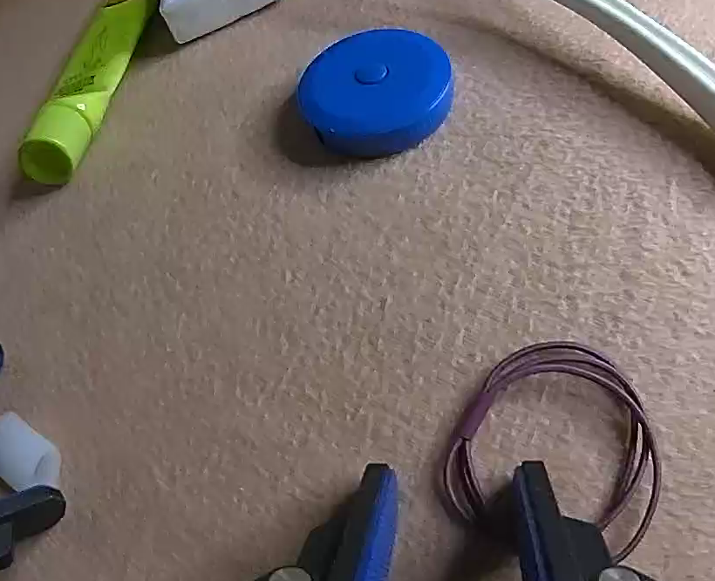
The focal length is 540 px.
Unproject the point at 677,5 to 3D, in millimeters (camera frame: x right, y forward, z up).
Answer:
(123, 170, 122)

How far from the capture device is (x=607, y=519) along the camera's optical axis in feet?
0.359

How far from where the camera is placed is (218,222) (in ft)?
0.559

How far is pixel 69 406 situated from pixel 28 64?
8.95 inches

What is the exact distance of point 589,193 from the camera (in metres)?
0.145

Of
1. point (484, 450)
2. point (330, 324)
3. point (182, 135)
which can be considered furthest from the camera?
point (182, 135)

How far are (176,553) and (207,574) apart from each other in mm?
11

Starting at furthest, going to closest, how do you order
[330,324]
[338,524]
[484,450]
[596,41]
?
[596,41] → [330,324] → [484,450] → [338,524]

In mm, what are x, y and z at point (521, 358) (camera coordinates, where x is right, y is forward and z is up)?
(41, 131, -17)

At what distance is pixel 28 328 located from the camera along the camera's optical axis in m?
0.176

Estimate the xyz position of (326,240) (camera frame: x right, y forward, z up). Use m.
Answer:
(-0.009, 0.158, 0.015)

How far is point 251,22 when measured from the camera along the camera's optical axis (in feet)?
0.696

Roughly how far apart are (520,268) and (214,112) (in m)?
0.128

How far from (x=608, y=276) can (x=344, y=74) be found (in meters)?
0.103

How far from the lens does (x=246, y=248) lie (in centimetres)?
16.4

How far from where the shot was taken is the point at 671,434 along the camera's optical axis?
114 mm

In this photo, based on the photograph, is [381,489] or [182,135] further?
[182,135]

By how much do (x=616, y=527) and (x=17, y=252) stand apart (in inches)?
9.25

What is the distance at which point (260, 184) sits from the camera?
172mm

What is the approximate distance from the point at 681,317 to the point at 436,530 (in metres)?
0.085

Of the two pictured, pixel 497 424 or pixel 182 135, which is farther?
pixel 182 135

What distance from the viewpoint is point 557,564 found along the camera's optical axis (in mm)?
73

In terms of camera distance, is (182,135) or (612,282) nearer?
(612,282)
